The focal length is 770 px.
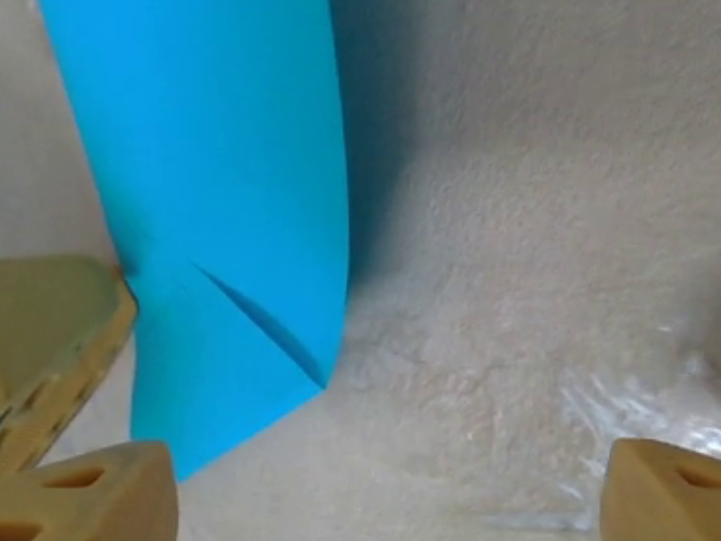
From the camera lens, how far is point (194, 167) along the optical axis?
15.4cm

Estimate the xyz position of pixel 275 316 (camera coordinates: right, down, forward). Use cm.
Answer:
(-1.6, 0.9, 15.2)

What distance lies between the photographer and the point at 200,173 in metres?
0.15

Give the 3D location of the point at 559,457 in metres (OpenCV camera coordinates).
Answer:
(0.031, 0.029, 0.122)

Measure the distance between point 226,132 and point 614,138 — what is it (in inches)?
2.97

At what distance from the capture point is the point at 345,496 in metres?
0.17

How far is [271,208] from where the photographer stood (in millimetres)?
141

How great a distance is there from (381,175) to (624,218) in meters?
0.04

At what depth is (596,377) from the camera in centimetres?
11.1

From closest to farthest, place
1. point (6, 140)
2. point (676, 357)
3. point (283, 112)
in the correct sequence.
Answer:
point (676, 357) → point (283, 112) → point (6, 140)

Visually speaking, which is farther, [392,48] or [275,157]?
[275,157]

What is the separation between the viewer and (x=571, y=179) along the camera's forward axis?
0.333 feet

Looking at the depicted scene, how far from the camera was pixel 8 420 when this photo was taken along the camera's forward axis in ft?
0.53

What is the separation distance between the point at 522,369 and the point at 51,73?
0.470 ft

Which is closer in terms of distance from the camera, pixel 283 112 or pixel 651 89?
pixel 651 89

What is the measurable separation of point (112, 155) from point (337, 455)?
0.274ft

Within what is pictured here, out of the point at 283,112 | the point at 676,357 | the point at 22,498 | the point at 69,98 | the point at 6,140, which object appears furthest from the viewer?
the point at 6,140

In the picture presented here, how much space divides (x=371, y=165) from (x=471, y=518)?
0.07 m

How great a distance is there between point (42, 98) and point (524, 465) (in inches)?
6.10

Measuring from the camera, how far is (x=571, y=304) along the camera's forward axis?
109 millimetres

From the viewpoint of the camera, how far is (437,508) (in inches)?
5.86

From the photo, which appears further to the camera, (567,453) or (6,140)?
(6,140)

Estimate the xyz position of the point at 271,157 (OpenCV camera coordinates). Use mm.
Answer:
(-16, -20, 137)
